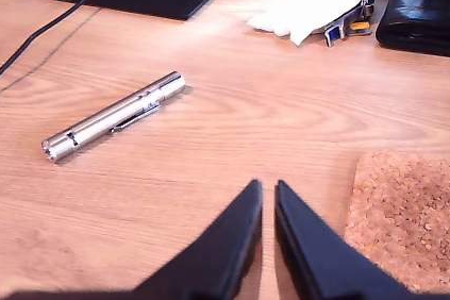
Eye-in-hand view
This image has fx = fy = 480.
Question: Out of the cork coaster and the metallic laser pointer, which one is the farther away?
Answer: the metallic laser pointer

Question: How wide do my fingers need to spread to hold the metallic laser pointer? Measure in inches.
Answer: 0.7 inches

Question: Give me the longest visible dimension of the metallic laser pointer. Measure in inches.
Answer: 4.4 inches

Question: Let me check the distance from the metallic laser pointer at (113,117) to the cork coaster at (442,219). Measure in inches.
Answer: 8.8 inches

